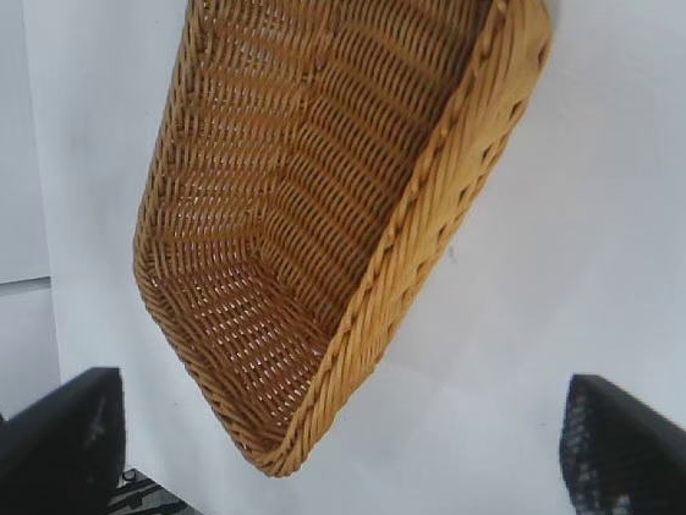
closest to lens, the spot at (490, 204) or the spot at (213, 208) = the spot at (490, 204)
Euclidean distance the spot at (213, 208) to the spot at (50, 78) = 39.8 cm
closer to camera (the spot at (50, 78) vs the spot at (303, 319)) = the spot at (303, 319)
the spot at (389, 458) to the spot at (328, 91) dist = 22.8 cm
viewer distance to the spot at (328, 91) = 37.1 cm
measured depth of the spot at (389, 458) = 38.4 cm
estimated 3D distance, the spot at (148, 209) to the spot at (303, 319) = 12.0 cm
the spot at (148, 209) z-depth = 38.1 cm
